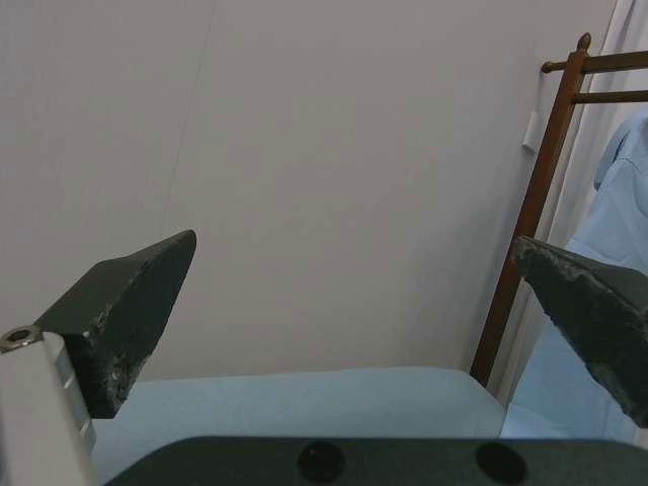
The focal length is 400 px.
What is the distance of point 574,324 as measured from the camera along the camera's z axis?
98mm

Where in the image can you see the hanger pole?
[537,193]
